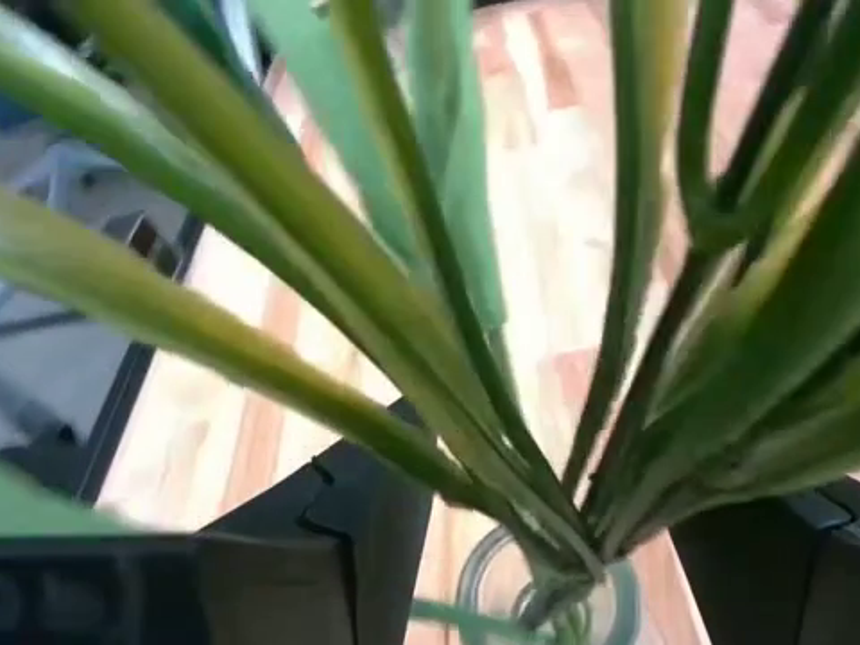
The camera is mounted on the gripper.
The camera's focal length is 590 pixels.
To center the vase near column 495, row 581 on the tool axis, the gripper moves 0.5 in to the left and 5.2 in down.
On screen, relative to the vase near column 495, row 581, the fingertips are higher.
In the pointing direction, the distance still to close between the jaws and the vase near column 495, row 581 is 3.6 in.
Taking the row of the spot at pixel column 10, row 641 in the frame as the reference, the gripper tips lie above it.
